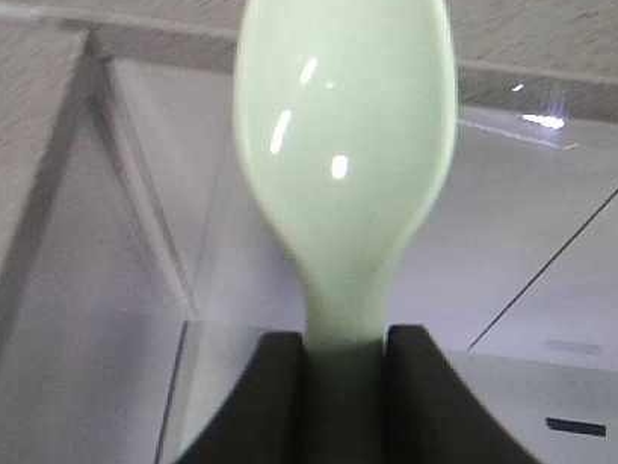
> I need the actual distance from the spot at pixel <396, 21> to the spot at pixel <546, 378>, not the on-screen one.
approx 123.1 centimetres
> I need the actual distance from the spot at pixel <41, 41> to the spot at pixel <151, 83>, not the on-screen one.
approx 7.4 centimetres
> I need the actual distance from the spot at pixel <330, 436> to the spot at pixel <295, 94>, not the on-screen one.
approx 6.6 centimetres
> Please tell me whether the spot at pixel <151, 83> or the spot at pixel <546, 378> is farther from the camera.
The spot at pixel <546, 378> is more distant.
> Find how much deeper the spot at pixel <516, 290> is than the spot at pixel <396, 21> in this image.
Something like 73.0 centimetres.
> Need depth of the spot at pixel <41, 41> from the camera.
Maybe 42.6 centimetres.
